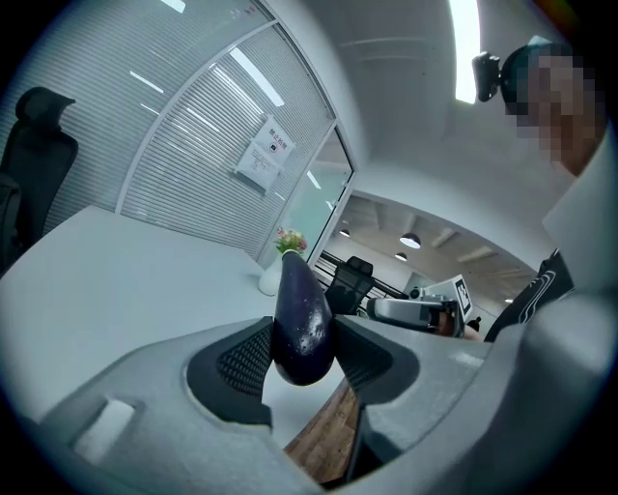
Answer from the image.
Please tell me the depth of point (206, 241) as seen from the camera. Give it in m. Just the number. 0.85
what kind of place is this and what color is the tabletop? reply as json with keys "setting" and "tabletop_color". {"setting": "office", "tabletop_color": "white"}
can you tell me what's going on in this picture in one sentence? a gripper with black textured fingers is holding a dark purple eggplant near a white table, with a flower vase, office chairs and a person with a blurred face around it.
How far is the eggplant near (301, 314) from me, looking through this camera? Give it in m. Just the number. 0.10
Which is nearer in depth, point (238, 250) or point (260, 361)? point (260, 361)
